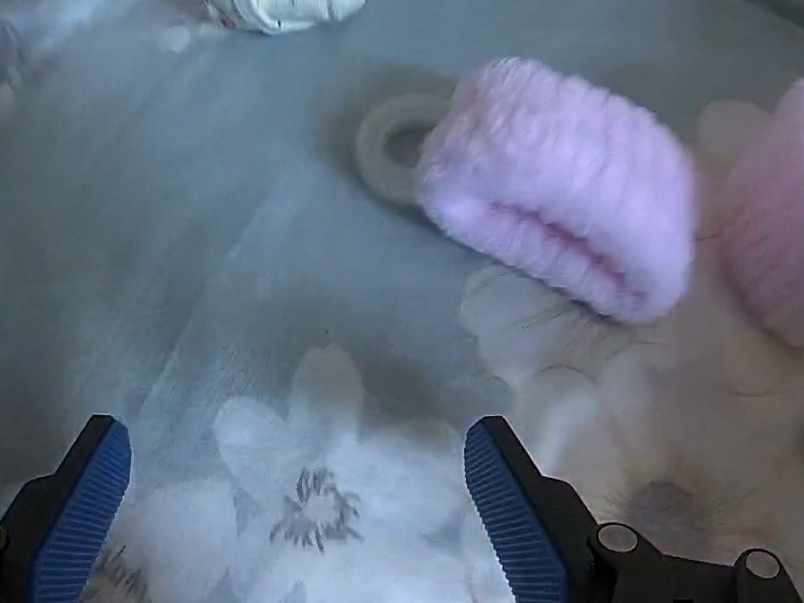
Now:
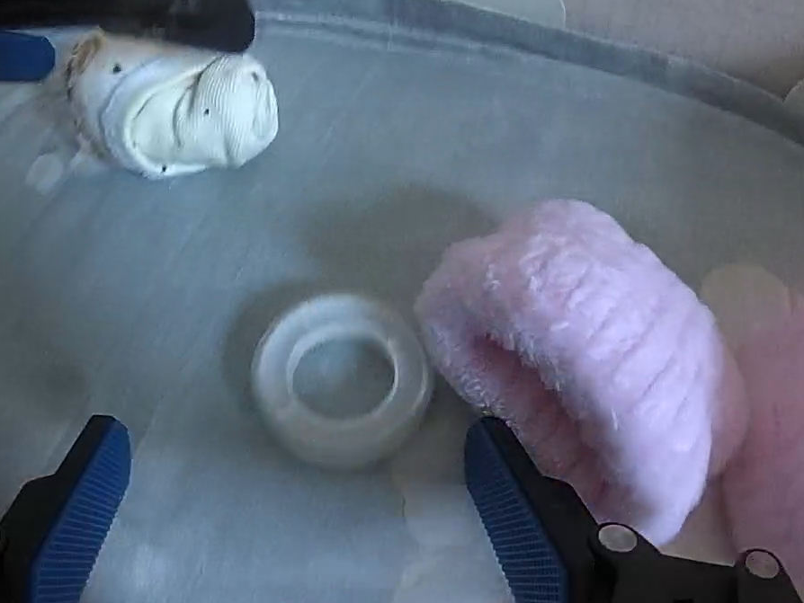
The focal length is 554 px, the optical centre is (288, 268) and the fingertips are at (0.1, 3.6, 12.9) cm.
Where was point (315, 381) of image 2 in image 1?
[398, 146]
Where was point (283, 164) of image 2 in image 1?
[375, 27]
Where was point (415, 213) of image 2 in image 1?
[469, 59]
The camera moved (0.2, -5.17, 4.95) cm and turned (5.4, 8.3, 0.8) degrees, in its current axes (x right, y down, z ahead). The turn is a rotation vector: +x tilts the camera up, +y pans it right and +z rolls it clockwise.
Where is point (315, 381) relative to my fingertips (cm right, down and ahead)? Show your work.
In image 1: (398, 146)
Lens distortion: small
Without the rotation = (398, 146) rotated by (-5.4, -8.3, -0.8) degrees = (314, 201)
Parallax in y = 201 - 381 = -180 px
Pixels from centre = 201 - 268 = -67 px
Depth = (focal length × move down - pixels from centre × move ahead) / parallax = (554 × (-5.17) - (-67) × 4.95) / (-180) = (-2864.18 - (-331.65)) / (-180) = -2532.53 / (-180) = 14.1 cm
Right of the camera = (x - centre x) × depth / focal length = (315 - 288) × 14.1 / 554 = 0.7 cm
Down from the camera = (y - centre y) × depth / focal length = (381 - 268) × 14.1 / 554 = 2.9 cm
Offset = (right, down, depth) - fingertips = (0.7, 2.9, 14.1) - (0.1, 3.6, 12.9) = (0.6, -0.7, 1.2) cm
Between the fingers? maybe
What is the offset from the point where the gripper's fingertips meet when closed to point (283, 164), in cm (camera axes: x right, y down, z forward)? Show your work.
In image 1: (375, 27)
Lens distortion: too large to triangulate
Depth ≈ 19.1 cm
Right of the camera = (x - centre x) × depth / focal length = (283 - 288) × 19.1 / 554 = -0.2 cm
Down from the camera = (y - centre y) × depth / focal length = (164 - 268) × 19.1 / 554 = -3.6 cm
Offset = (right, down, depth) - fingertips = (-0.2, -3.6, 19.1) - (0.1, 3.6, 12.9) = (-0.3, -7.2, 6.2) cm
Between the fingers? no
